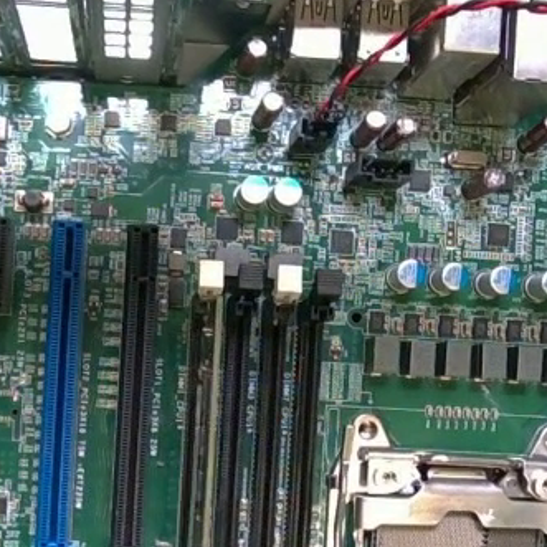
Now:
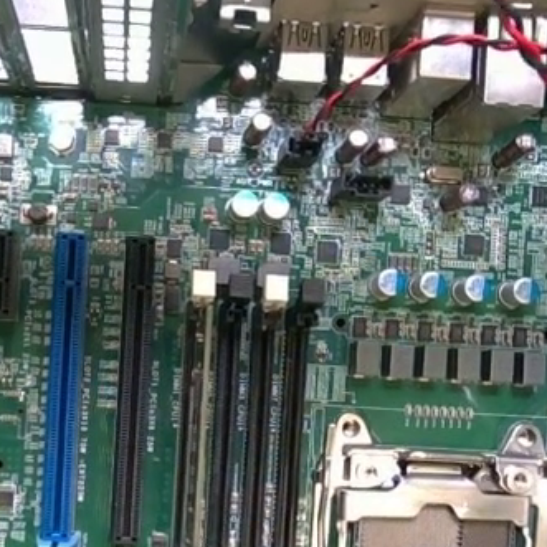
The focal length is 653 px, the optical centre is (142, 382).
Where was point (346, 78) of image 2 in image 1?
[363, 54]
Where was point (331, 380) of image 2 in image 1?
[346, 379]
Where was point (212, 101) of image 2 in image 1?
[219, 82]
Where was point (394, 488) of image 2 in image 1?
[414, 494]
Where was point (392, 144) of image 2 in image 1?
[412, 126]
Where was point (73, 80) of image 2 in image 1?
[71, 58]
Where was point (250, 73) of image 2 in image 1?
[260, 50]
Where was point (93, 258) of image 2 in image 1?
[92, 248]
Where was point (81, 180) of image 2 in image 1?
[80, 166]
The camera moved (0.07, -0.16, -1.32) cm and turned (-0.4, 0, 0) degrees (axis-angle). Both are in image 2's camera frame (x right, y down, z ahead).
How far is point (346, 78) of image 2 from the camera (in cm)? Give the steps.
Same point in image 1: (363, 54)
Lens distortion: small
Without the rotation = (363, 54) rotated by (0.4, 0, 0) degrees = (364, 48)
Shift in y = 48 − 78 = -30 px
Pixels from centre = 48 − 382 = -334 px
Depth = (focal length × move down − pixels from centre × move ahead) / shift = (653 × (-0.16) − (-334) × (-1.32)) / (-30) = (-104.48 − 440.88) / (-30) = -545.36 / (-30) = 18.2 cm
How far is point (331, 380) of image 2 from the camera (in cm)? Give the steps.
Same point in image 1: (346, 379)
Lens distortion: small
Without the rotation = (346, 379) rotated by (0.4, 0, 0) degrees = (346, 374)
Shift in x = 346 − 331 = 15 px
Pixels from centre = 346 − 142 = 204 px
Depth = (focal length × move right − pixels from centre × move ahead) / shift = (653 × 0.07 − 204 × (-1.32)) / 15 = (45.71 − (-269.28)) / 15 = 314.99 / 15 = 21.0 cm
